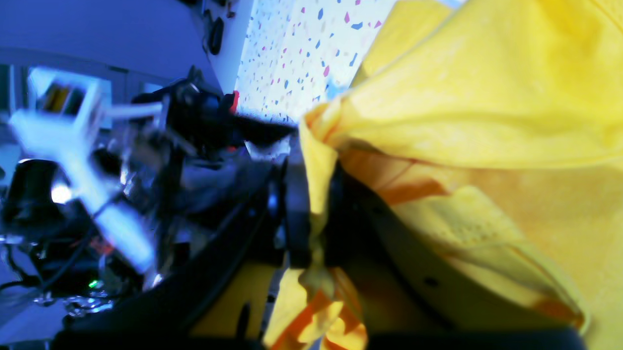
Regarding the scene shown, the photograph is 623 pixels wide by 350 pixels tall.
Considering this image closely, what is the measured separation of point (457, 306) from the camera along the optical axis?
0.158ft

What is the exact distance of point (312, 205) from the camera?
0.090m

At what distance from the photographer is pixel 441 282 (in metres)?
0.054

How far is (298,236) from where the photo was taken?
3.63 inches

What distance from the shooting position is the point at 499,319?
4.6cm

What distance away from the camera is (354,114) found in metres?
0.112
